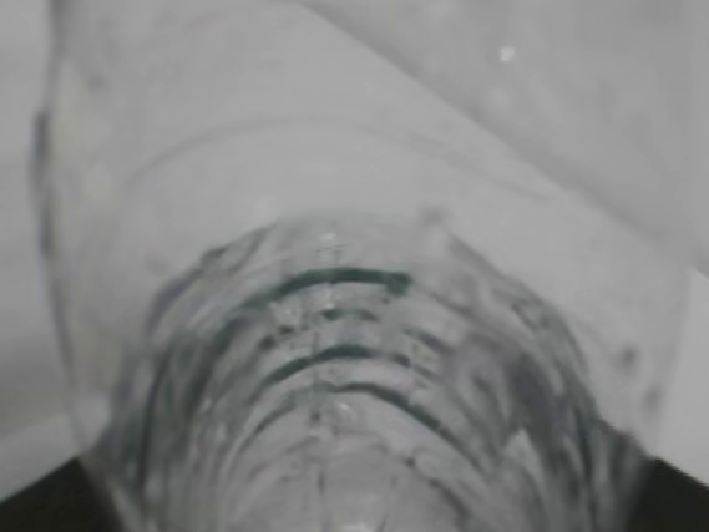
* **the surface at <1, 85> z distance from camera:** 46.1cm
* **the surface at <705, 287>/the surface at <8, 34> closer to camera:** the surface at <705, 287>
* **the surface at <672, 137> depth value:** 40.2cm
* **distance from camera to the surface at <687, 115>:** 39.9cm
